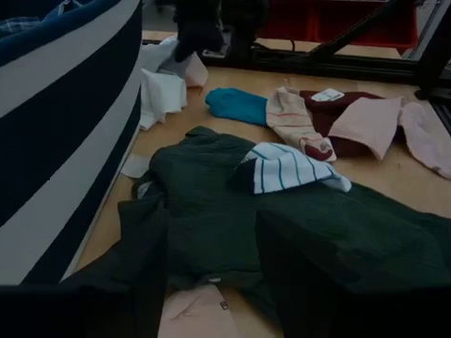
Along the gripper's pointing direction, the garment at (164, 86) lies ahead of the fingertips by 0.410 metres.
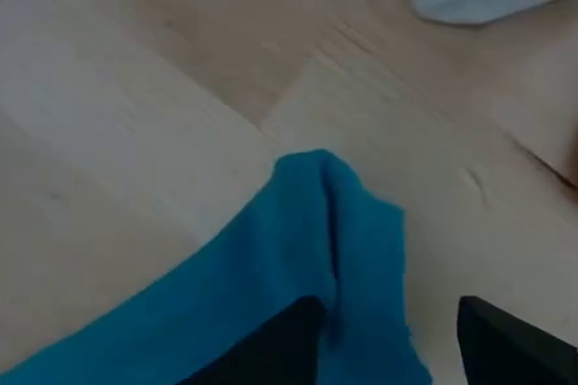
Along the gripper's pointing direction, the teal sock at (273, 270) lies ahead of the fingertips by 0.014 metres.
